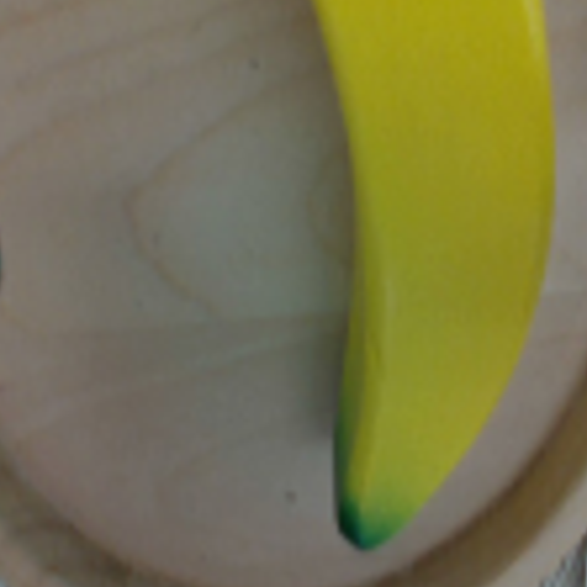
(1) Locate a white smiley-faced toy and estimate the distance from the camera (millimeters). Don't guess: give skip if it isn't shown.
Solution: skip
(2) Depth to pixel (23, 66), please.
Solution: Its depth is about 89mm.
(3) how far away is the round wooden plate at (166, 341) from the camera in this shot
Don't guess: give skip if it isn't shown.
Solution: I'd estimate 101mm.
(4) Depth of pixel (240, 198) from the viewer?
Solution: That's 94mm.
